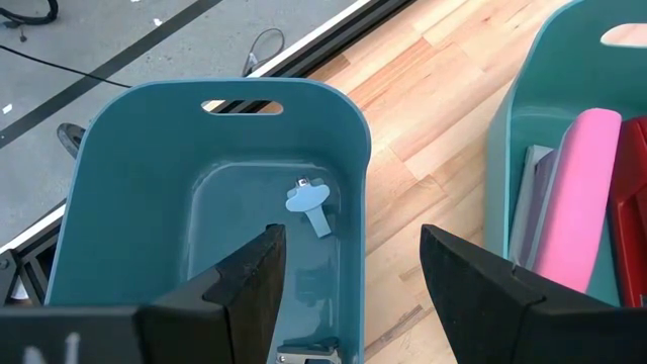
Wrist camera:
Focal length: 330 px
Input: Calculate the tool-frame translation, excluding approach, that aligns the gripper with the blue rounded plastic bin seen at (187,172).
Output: Aligning the claw with the blue rounded plastic bin seen at (187,172) in gripper coordinates takes 13.9 cm left and 3.7 cm down.
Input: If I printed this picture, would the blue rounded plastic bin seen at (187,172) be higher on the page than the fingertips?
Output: Yes.
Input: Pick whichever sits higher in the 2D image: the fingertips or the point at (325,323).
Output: The fingertips are higher in the 2D image.
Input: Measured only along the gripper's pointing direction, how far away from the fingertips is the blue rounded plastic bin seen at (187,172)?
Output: The blue rounded plastic bin seen at (187,172) is 19.1 cm ahead.
